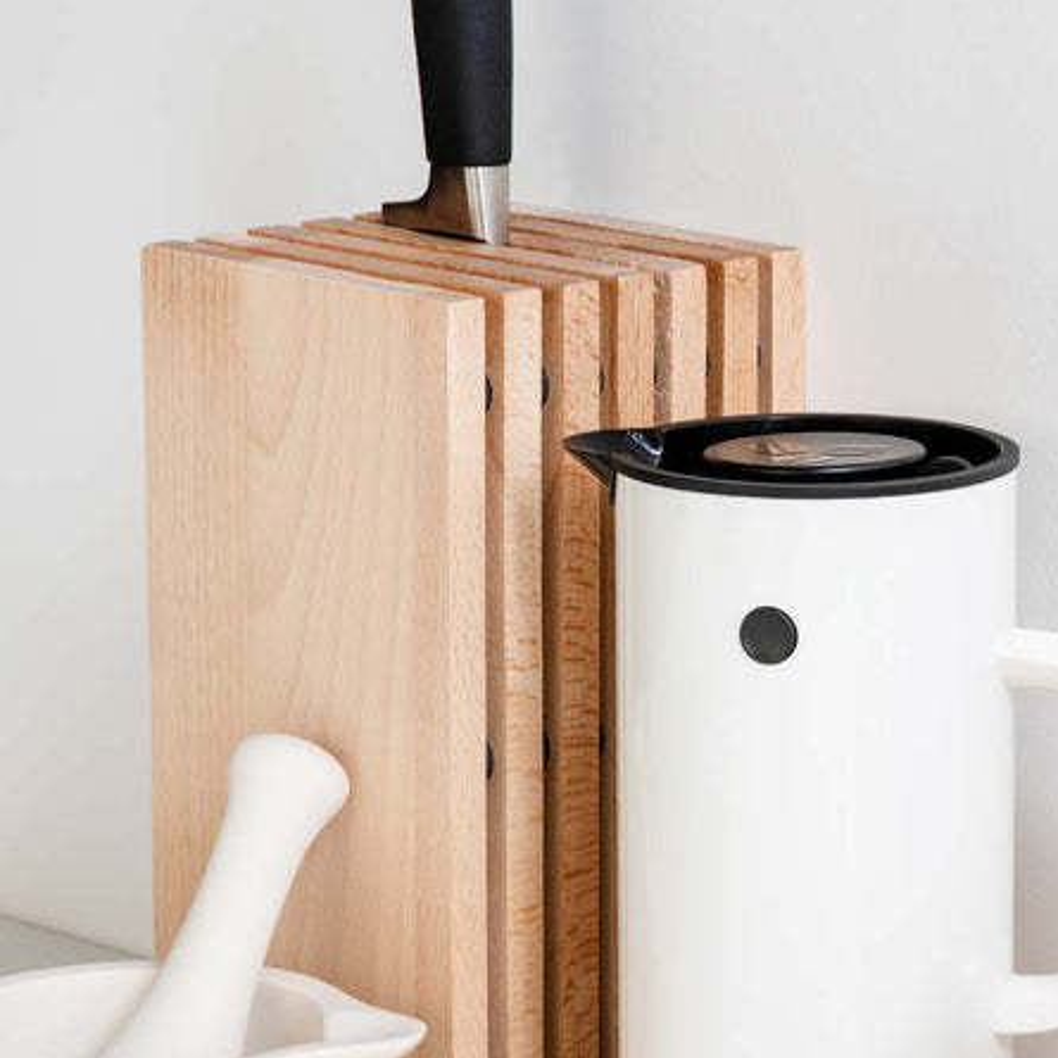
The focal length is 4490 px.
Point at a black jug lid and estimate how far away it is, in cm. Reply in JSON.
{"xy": [800, 455], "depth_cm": 139.8}
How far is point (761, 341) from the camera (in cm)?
153.0
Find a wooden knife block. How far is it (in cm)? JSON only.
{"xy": [429, 631], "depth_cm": 145.5}
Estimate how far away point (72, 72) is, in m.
1.806
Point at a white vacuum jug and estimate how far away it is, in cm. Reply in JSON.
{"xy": [828, 821], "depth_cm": 138.0}
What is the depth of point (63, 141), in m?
1.818
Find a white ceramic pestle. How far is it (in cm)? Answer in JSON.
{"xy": [231, 909], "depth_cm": 145.0}
